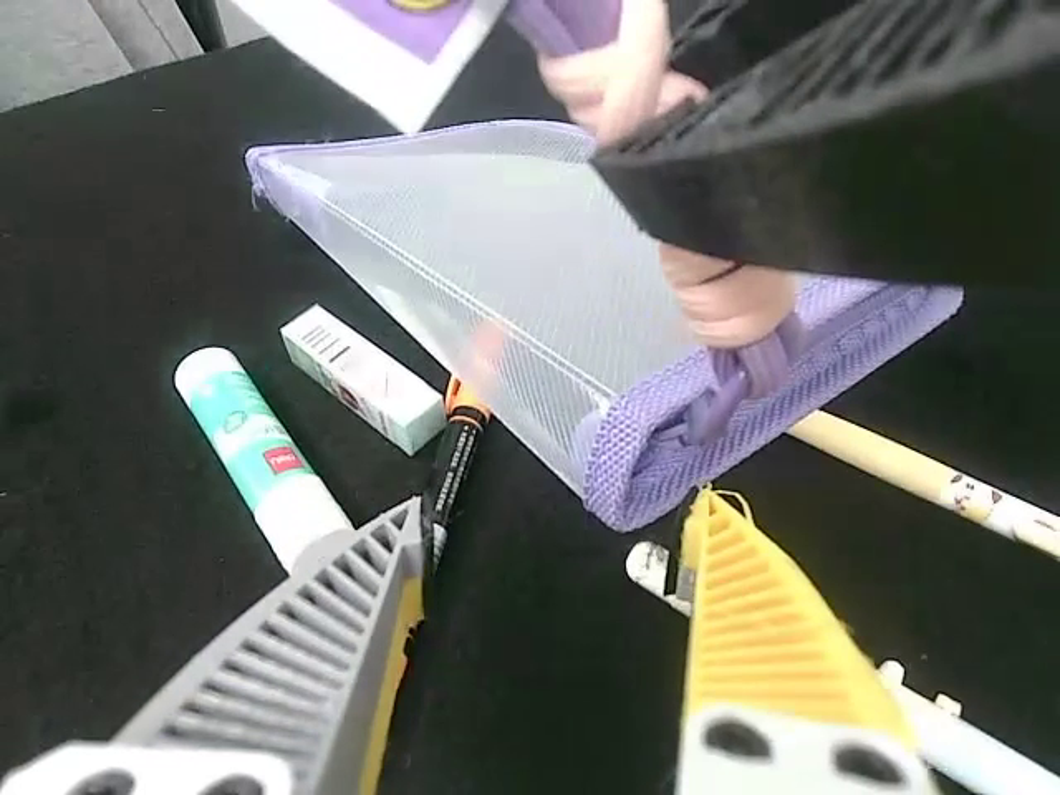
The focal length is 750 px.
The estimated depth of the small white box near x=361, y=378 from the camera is 9 inches.
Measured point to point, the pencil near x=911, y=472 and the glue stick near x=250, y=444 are 7 inches apart.
